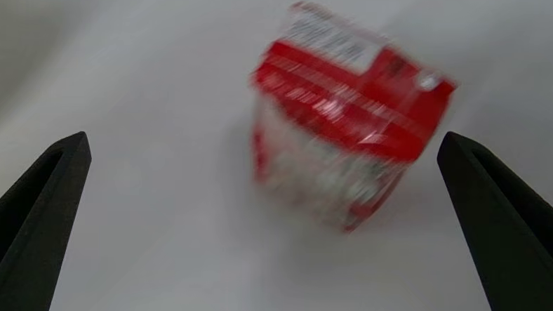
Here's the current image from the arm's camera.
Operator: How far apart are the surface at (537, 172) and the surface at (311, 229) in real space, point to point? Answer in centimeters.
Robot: 16.7
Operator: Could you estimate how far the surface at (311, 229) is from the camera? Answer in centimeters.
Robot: 28.8
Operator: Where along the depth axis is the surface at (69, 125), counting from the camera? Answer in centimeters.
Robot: 27.5
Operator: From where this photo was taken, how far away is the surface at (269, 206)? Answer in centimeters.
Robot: 28.9
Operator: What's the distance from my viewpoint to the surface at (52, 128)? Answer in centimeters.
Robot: 27.0
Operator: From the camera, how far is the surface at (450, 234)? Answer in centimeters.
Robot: 30.7
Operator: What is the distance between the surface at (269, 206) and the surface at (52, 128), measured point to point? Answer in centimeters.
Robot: 14.7
